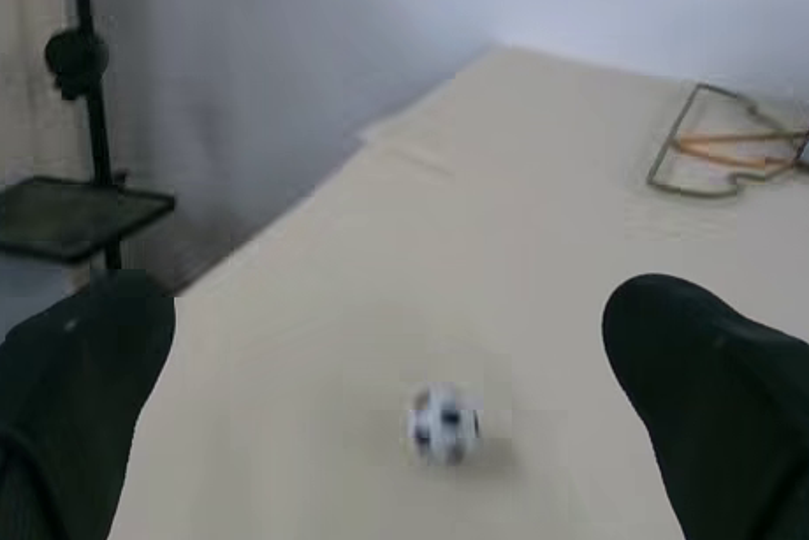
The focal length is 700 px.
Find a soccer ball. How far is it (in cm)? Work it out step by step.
Position in the image: (442, 419)
Opposite edges: (408, 424), (479, 424)
Size in pixels = 479 - 408 = 71 px
Physical size ≈ 2.1 cm
Distance = focal length * physical size / size in pixels = 700 * 2.1 / 71 = 20.7 cm
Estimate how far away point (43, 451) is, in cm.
6.6
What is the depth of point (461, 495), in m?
0.191
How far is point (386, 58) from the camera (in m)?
0.871
